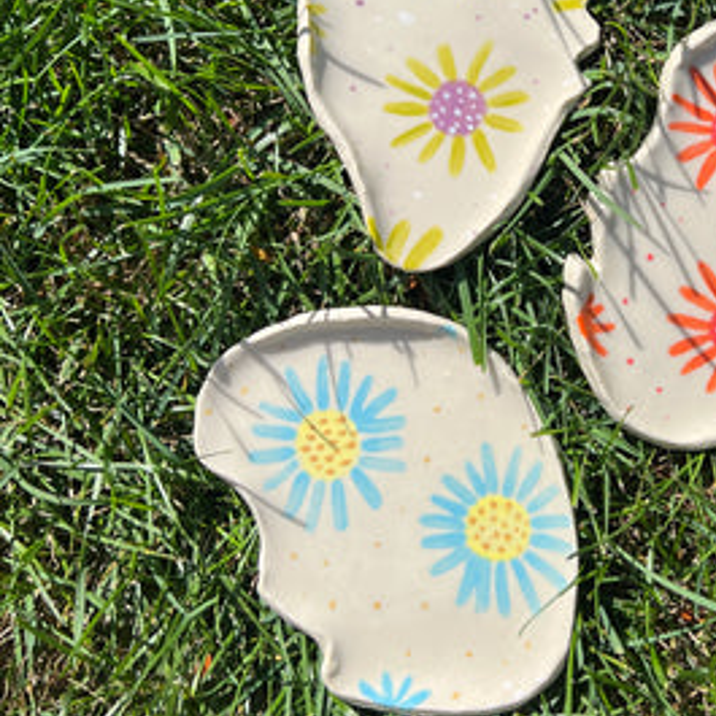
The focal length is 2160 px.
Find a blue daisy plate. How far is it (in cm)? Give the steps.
Location: (401, 509)
Edge pixels: (276, 325), (525, 698)
Apparent size = √((525 - 276)² + (698 - 325)²) = 448 px
Actual size ≈ 13.5 cm
Distance = focal length · actual size / apparent size = 2160 · 13.5 / 448 = 65.1 cm
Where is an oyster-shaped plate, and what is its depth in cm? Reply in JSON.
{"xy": [444, 31], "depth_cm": 65.0}
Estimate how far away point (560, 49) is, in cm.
65.3
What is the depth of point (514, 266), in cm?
65.5
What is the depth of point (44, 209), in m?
0.666
